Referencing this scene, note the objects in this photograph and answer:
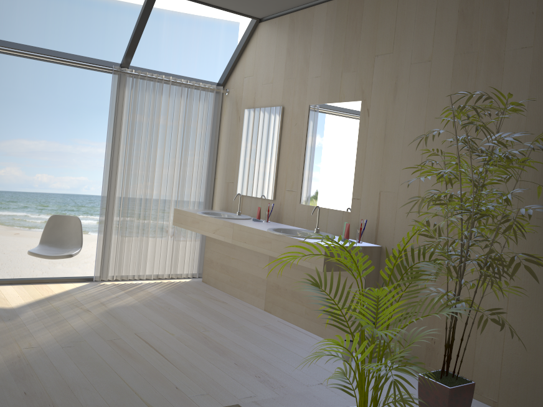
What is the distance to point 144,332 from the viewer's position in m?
3.99

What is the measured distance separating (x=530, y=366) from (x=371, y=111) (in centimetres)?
204

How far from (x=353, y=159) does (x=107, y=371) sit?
230 centimetres

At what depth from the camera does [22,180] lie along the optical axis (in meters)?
14.4

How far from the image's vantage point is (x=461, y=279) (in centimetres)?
267

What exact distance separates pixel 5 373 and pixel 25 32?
13184 mm

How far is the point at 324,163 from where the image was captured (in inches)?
180

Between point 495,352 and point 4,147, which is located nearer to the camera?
point 495,352

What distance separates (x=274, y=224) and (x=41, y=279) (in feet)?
7.40

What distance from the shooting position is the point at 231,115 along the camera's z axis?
5848mm

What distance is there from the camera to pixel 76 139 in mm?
14854

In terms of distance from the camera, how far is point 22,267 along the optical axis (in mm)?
14622

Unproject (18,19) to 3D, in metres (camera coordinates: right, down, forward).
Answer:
(-6.46, -4.70, 13.99)

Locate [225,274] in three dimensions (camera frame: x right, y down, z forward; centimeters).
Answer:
(-46, 71, 553)

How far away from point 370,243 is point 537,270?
1288 mm

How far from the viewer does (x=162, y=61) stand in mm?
15431

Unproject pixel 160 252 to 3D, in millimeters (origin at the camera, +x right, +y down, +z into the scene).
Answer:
(-1146, 511, 5760)

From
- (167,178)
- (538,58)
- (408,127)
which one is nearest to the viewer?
(538,58)

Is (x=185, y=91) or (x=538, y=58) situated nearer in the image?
(x=538, y=58)

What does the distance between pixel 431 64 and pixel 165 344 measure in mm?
2611

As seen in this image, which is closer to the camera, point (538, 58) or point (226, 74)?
point (538, 58)

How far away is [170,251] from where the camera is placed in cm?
576

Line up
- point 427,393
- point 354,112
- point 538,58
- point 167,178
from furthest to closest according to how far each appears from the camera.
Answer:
1. point 167,178
2. point 354,112
3. point 538,58
4. point 427,393
